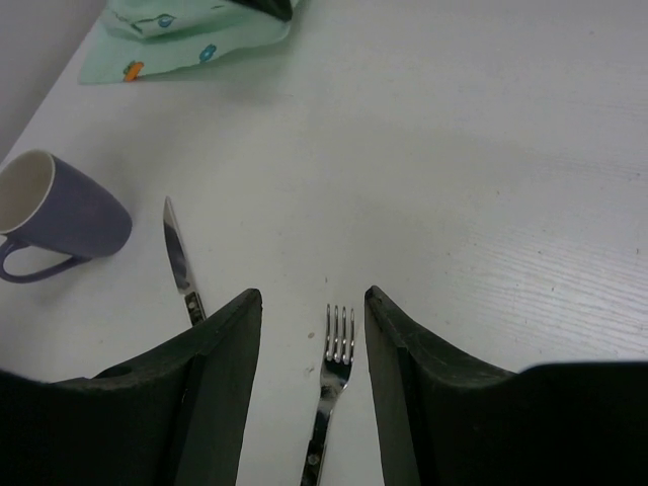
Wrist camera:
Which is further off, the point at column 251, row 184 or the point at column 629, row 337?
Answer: the point at column 251, row 184
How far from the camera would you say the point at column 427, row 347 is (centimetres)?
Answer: 8.9 cm
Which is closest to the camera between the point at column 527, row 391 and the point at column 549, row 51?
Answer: the point at column 527, row 391
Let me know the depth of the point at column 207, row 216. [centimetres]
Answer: 40.0 cm
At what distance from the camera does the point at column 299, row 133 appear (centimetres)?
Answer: 39.8 cm
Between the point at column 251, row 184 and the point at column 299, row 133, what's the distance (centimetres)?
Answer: 7.0 cm
